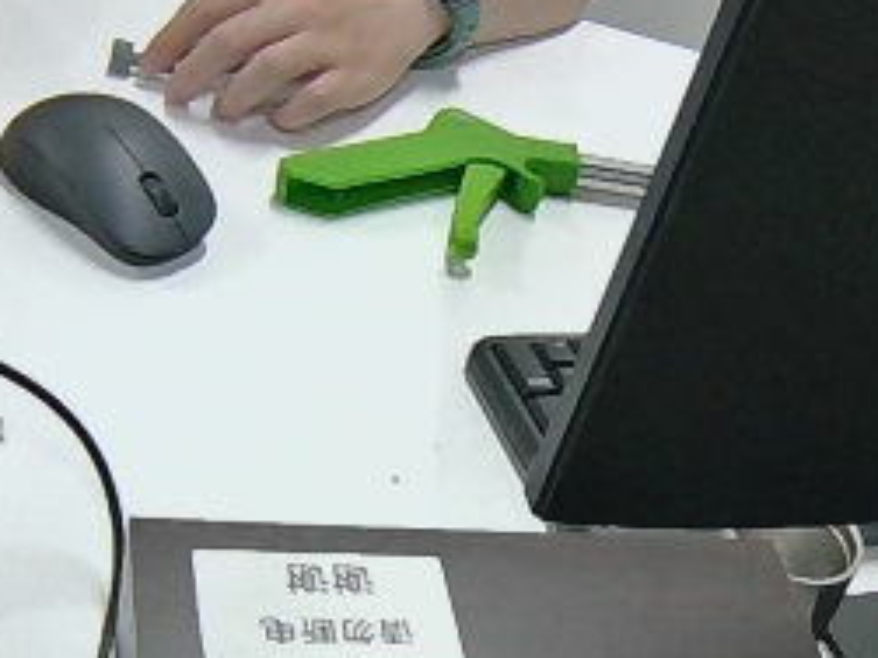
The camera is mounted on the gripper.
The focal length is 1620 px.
Does the mouse come before or after the image centre in a right-to-left scan?

after

If the image is split into two equal columns numbered 0 and 1 from the right, which holds the mouse, column 1 or column 0?

column 1

